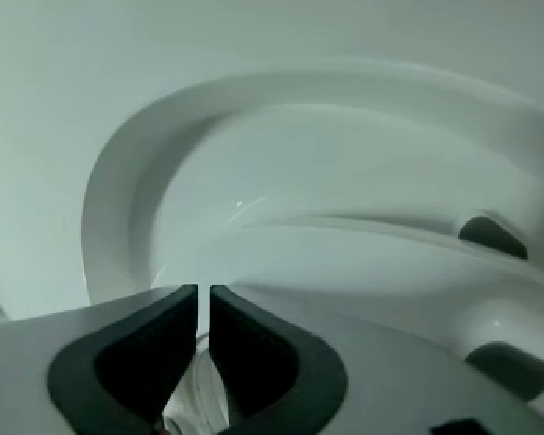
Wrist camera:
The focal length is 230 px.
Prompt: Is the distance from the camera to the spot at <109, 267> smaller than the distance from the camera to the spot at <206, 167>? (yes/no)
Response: No

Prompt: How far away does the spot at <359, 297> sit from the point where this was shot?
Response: 12.4 cm

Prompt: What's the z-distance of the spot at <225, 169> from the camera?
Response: 12.1 cm

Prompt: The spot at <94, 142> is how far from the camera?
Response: 13.7 cm

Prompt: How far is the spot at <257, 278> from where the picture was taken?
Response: 13.9 cm

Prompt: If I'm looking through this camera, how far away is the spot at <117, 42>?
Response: 10.4 cm

